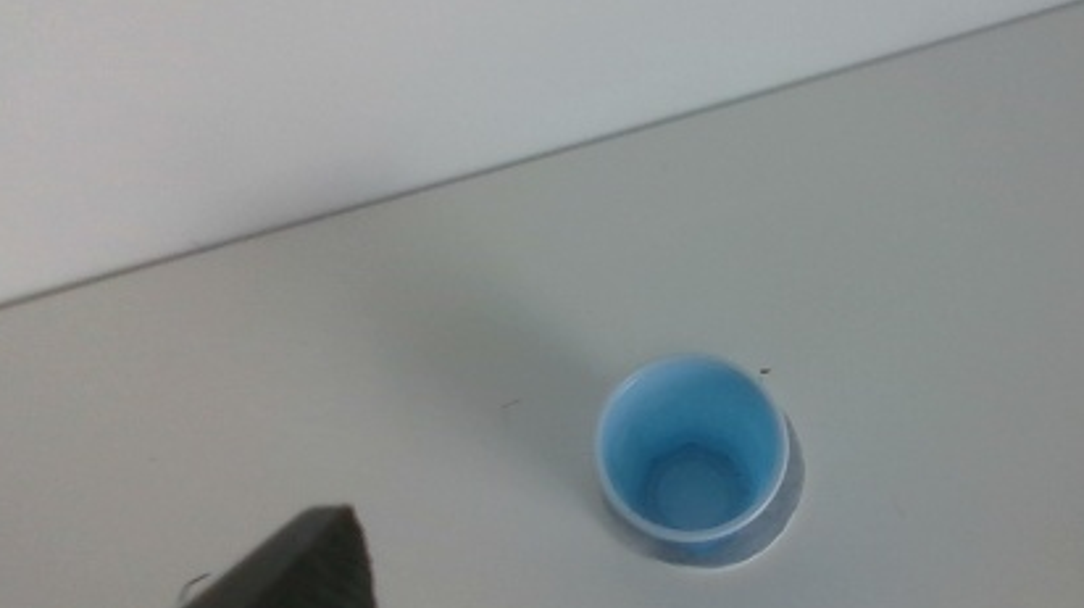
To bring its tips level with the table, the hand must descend 0.383 metres.
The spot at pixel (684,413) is 0.047 metres above the table.
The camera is 0.502 metres above the table.
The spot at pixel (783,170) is 0.000 metres above the table.
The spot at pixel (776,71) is 0.016 metres above the table.
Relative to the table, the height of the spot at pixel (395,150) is 0.035 metres.
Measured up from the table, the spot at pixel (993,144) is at 0.000 metres.
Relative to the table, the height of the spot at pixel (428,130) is 0.043 metres.
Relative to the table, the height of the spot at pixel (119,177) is 0.070 metres.
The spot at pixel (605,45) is 0.073 metres above the table.
